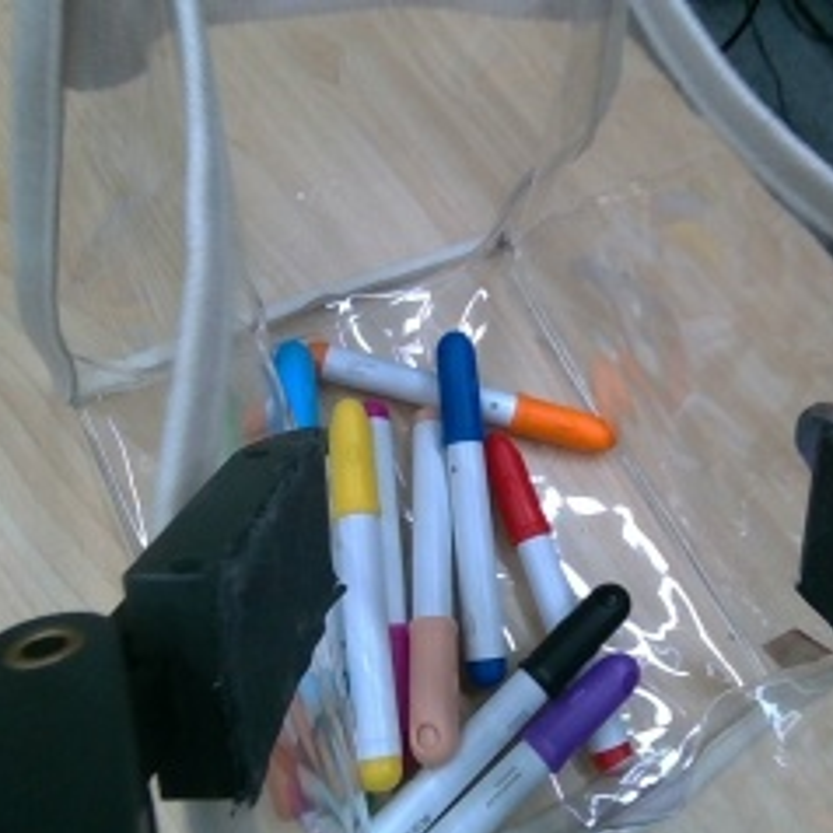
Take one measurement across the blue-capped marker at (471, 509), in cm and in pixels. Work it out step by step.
Physical size: about 13.3 cm
Endpoints: (454, 333), (488, 685)
Size in the image = sqrt((488 - 454)^2 + (685 - 333)^2) = 354 px
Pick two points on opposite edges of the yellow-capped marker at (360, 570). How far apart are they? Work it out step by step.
Physical size: about 13.7 cm
Endpoints: (345, 400), (380, 794)
Size in the image = sqrt((380 - 345)^2 + (794 - 400)^2) = 396 px
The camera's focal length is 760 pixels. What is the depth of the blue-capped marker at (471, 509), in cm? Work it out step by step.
Distance = focal length * physical size / size in the image = 760 * 13.3 / 354 = 28.6 cm
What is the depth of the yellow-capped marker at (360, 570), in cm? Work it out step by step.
Distance = focal length * physical size / size in the image = 760 * 13.7 / 396 = 26.3 cm
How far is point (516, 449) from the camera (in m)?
0.312
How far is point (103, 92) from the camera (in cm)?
17.3
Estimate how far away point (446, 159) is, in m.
0.382
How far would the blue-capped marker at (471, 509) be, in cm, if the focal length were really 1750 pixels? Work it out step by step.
Distance = focal length * physical size / size in the image = 1750 * 13.3 / 354 = 65.7 cm
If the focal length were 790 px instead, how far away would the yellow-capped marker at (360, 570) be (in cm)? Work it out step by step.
Distance = focal length * physical size / size in the image = 790 * 13.7 / 396 = 27.3 cm
